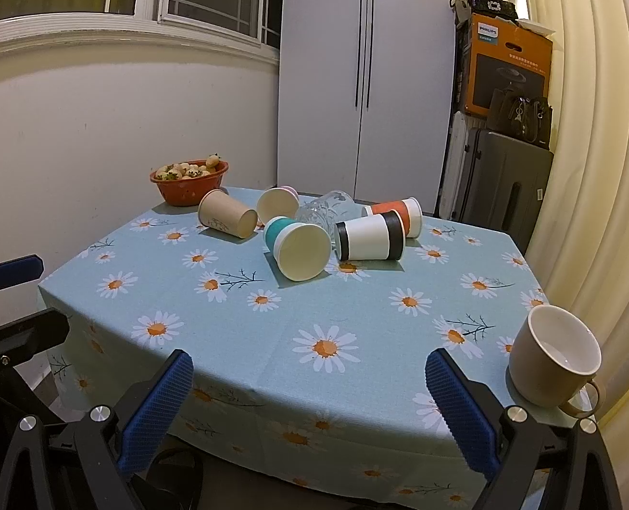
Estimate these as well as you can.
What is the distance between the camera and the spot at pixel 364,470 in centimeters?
The camera is 25.3 centimeters from the spot at pixel 364,470.
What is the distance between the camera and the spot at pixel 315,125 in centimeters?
The camera is 164.3 centimeters from the spot at pixel 315,125.
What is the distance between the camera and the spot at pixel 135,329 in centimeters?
The camera is 28.2 centimeters from the spot at pixel 135,329.
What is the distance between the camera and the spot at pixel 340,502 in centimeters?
The camera is 43.6 centimeters from the spot at pixel 340,502.
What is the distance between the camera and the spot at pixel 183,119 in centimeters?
The camera is 96.3 centimeters from the spot at pixel 183,119.
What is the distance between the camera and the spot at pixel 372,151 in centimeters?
The camera is 162.7 centimeters from the spot at pixel 372,151.
